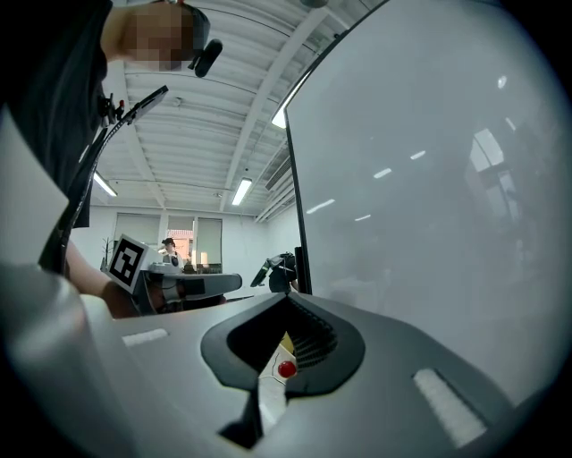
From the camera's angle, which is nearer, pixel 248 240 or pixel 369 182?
pixel 369 182

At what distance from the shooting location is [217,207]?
12.505ft

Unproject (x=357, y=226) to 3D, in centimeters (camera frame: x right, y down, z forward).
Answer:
(12.0, 0.0, 21.5)

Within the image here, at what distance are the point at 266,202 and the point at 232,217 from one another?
51.69 inches

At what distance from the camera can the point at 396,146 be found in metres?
0.153

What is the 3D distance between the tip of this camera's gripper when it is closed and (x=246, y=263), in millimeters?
4400

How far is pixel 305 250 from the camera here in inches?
12.91

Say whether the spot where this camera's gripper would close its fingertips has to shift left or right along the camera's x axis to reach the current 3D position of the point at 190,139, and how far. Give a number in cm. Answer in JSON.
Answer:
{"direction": "left", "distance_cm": 145.3}

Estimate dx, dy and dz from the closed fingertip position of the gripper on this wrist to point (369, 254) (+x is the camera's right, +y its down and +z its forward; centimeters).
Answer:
(13.7, -0.8, 8.7)

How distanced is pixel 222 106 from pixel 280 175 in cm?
146.6

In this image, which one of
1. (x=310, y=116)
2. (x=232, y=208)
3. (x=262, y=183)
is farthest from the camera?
(x=232, y=208)

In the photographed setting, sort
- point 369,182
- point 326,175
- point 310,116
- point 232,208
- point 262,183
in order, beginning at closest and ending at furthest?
point 369,182 < point 326,175 < point 310,116 < point 262,183 < point 232,208

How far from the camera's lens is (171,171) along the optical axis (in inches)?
81.29

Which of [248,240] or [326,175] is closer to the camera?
[326,175]

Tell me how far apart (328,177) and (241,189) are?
2.661 m

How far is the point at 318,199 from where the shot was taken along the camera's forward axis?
29.7 cm

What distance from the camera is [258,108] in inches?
47.20

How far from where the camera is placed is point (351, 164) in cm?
22.4

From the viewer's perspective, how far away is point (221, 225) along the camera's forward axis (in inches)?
161.96

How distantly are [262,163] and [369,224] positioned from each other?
254.5 centimetres

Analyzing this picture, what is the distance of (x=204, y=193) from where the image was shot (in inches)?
122.04

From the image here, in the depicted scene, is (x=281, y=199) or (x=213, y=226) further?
(x=213, y=226)

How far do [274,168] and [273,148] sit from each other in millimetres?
511

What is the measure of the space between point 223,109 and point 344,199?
6.451 ft

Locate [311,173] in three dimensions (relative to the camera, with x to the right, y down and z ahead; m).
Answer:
(0.059, -0.133, 0.320)

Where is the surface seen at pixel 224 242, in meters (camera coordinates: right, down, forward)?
(-1.985, 0.516, 4.016)

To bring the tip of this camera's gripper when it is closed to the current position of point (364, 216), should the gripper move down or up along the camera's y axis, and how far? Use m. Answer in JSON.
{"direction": "up", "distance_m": 0.069}
